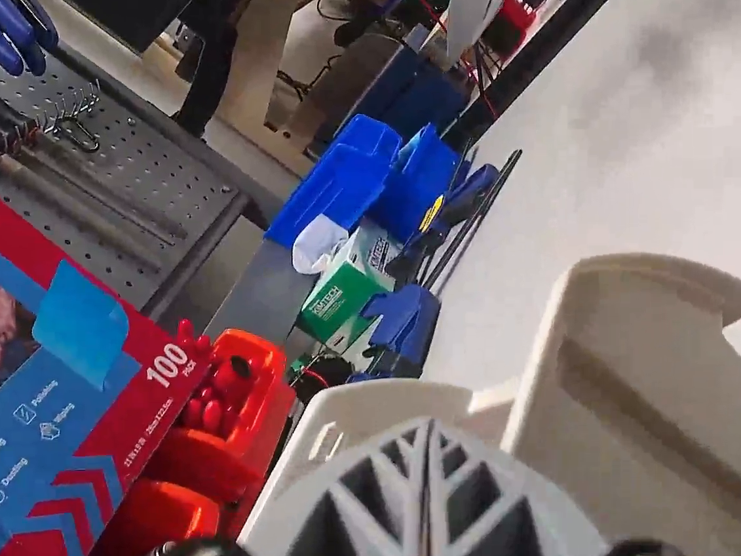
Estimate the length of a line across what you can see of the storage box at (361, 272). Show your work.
Real span ≈ 15.5 cm
Edge pixels: (316, 337), (388, 235)
Span in pixels = √((388 - 316)² + (337 - 235)²) = 125 px
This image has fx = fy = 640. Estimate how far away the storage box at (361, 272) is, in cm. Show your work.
Depth = focal length × real span / span in pixels = 640 × 15.5 / 125 = 79.4 cm
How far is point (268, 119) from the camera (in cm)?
120.2
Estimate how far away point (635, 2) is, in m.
0.683
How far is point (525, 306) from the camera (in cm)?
45.0
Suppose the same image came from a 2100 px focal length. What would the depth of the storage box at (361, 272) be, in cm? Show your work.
Depth = focal length × real span / span in pixels = 2100 × 15.5 / 125 = 260.4 cm
